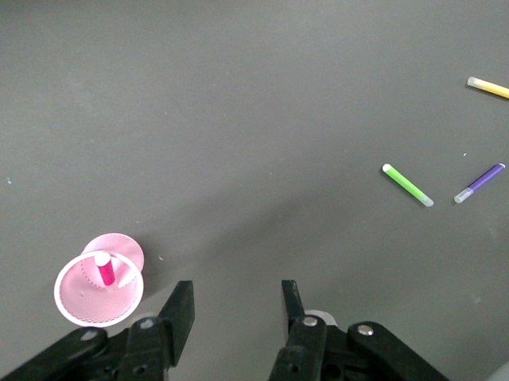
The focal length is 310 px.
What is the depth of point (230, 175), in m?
0.47
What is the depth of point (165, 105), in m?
0.43
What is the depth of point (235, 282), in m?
0.48
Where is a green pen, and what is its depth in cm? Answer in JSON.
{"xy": [387, 168], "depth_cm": 53.9}
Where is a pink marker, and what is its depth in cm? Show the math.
Position in the image: (103, 258)
Endpoints: (101, 251), (108, 285)
Span in the image = √((108 − 101)² + (285 − 251)²) = 35 px
True span ≈ 4.1 cm
Depth = focal length × true span / span in the image = 310 × 4.1 / 35 = 36.3 cm
